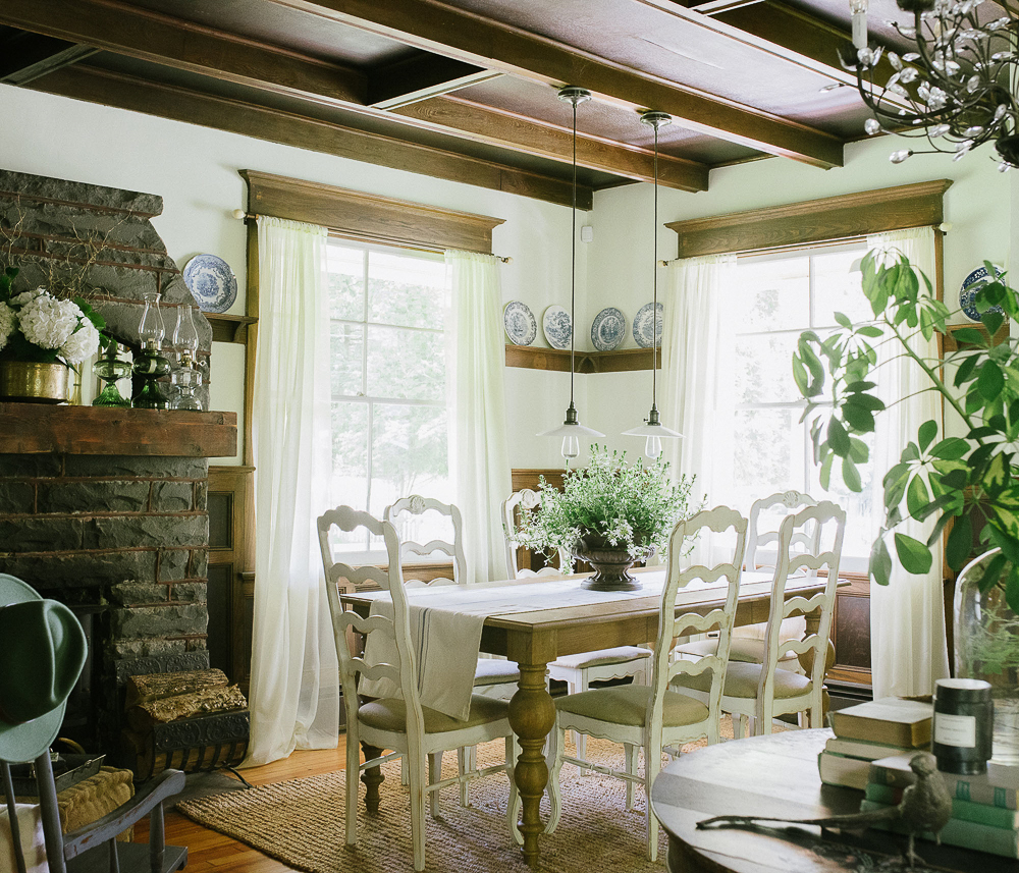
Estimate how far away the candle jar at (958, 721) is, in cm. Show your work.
Edges: (964, 678), (961, 774)
True size ≈ 13.6 cm
Size in the image = √((964 - 961)² + (774 - 678)²) = 96 px
Focal length ≈ 1030 px
Depth = focal length × true size / size in the image = 1030 × 13.6 / 96 = 145.9 cm
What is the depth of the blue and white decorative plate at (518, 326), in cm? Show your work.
Edges: (520, 301), (520, 345)
True size ≈ 26.1 cm
Size in the image = 345 - 301 = 44 px
Depth = focal length × true size / size in the image = 1030 × 26.1 / 44 = 611.0 cm
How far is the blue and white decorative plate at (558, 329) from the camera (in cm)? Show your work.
Edges: (556, 304), (556, 349)
True size ≈ 27.8 cm
Size in the image = 349 - 304 = 45 px
Depth = focal length × true size / size in the image = 1030 × 27.8 / 45 = 636.3 cm
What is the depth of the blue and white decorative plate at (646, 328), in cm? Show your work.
Edges: (647, 303), (647, 347)
True size ≈ 26.7 cm
Size in the image = 347 - 303 = 44 px
Depth = focal length × true size / size in the image = 1030 × 26.7 / 44 = 625.0 cm
